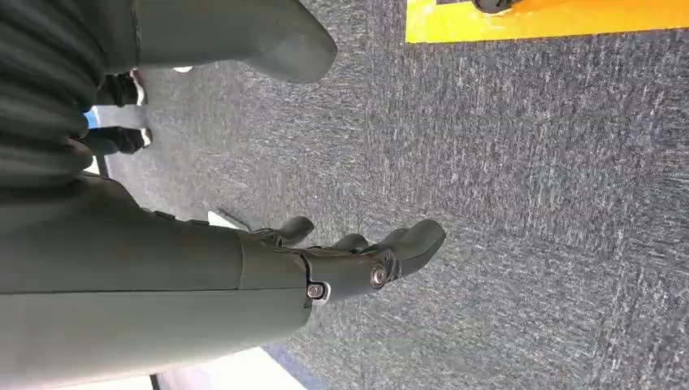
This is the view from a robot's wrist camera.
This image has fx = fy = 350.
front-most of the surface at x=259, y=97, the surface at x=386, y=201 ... The surface at x=386, y=201
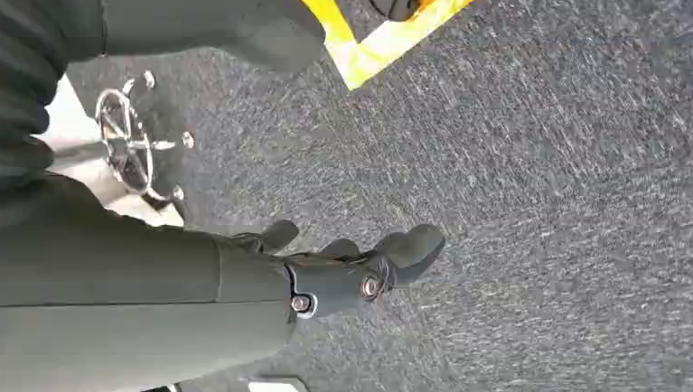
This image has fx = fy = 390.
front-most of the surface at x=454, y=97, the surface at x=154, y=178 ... The surface at x=454, y=97
